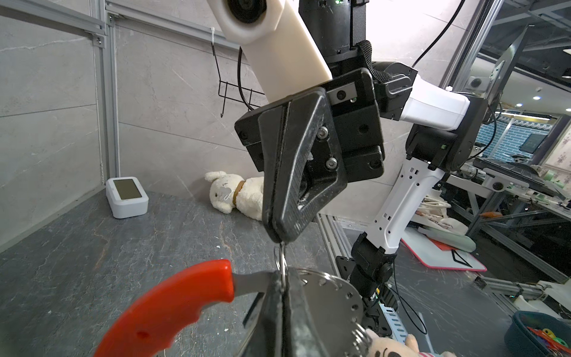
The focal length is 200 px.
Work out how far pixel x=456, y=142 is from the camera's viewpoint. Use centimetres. 35.2 centimetres
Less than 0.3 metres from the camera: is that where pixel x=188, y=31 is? no
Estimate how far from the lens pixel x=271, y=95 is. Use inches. 5.7 inches
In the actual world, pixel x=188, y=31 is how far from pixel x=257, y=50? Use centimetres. 56.0 centimetres
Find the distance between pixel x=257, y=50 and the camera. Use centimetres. 12.0 centimetres
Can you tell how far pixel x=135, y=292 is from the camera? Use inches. 15.1 inches
